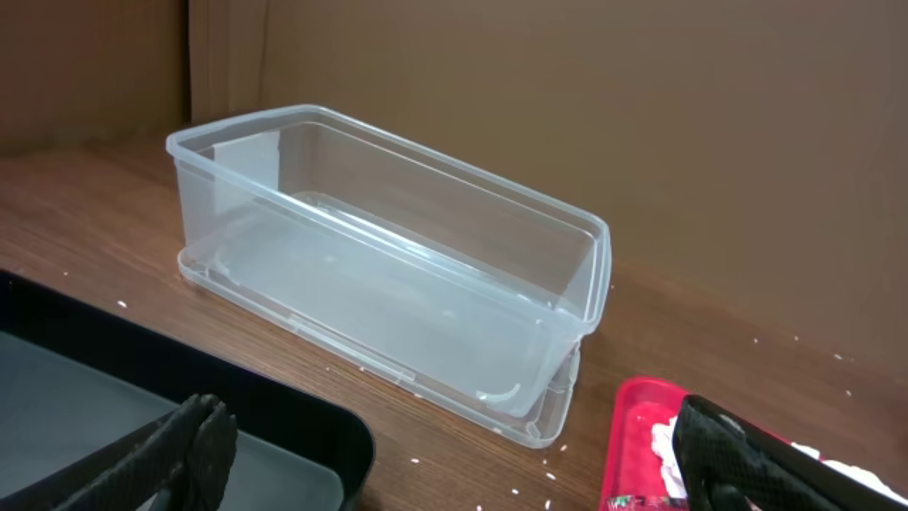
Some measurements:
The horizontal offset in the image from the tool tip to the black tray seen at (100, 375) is 209 mm to the left.
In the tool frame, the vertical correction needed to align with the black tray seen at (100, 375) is 109 mm down.
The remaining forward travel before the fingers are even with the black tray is 139 mm.
